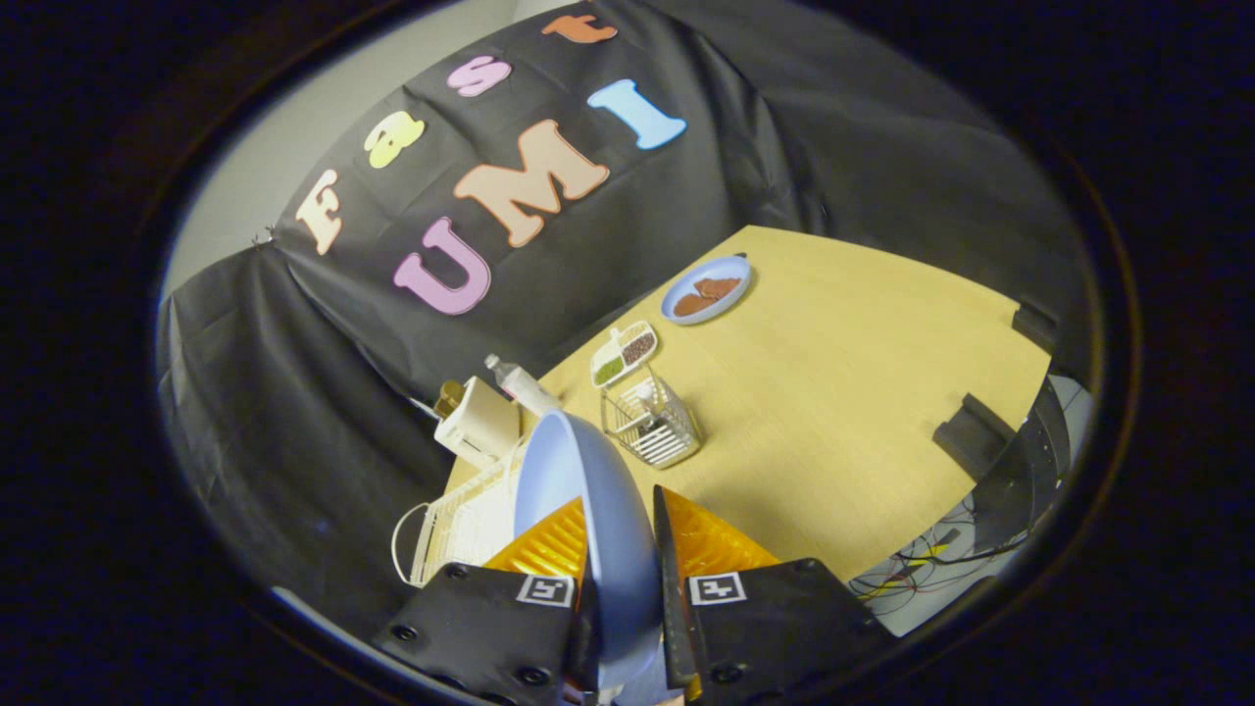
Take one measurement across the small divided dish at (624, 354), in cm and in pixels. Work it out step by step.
Physical span: about 17.6 cm
Opposite edges: (590, 377), (653, 328)
Span in pixels = sqrt((653 - 590)^2 + (377 - 328)^2) = 80 px
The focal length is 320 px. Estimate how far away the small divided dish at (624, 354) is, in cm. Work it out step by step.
Depth = focal length * physical span / span in pixels = 320 * 17.6 / 80 = 70.4 cm
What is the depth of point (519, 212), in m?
0.76
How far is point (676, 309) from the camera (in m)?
0.65
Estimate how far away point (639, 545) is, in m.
0.09
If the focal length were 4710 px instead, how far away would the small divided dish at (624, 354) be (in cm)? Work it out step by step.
Depth = focal length * physical span / span in pixels = 4710 * 17.6 / 80 = 1036.2 cm
